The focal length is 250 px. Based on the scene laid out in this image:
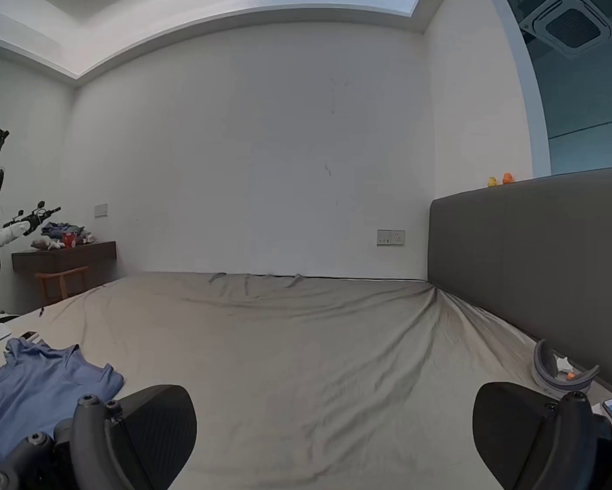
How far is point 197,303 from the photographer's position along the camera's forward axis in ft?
3.069

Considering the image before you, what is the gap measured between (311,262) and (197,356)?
1003 millimetres

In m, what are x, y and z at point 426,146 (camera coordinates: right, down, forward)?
(0.734, -0.638, 1.362)

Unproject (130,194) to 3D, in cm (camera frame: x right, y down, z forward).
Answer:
(-130.7, -39.8, 154.7)

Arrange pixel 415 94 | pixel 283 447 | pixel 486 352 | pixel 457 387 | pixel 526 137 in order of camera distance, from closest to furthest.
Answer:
pixel 283 447 → pixel 457 387 → pixel 486 352 → pixel 526 137 → pixel 415 94

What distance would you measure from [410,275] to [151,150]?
6.467 ft

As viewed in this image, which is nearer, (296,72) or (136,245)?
(296,72)

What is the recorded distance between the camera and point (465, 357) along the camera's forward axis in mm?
481

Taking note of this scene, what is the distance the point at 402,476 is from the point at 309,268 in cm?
129.1

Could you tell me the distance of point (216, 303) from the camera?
0.943 metres

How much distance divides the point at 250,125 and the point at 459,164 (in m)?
1.240

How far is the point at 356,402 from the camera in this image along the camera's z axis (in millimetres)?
381

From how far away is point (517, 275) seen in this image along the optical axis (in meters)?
0.597

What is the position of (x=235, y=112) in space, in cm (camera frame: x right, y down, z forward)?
(-47.2, -86.3, 145.4)

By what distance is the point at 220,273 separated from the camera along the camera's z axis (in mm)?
1526

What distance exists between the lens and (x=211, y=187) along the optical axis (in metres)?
1.498

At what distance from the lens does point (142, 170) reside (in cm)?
152.7

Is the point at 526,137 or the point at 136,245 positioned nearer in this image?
the point at 526,137

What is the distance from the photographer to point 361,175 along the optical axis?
55.91 inches

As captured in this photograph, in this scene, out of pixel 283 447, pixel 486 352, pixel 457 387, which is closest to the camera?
pixel 283 447

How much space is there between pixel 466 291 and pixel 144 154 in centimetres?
216.0

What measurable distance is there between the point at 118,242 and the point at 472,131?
2360 millimetres

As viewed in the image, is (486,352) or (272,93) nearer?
(486,352)
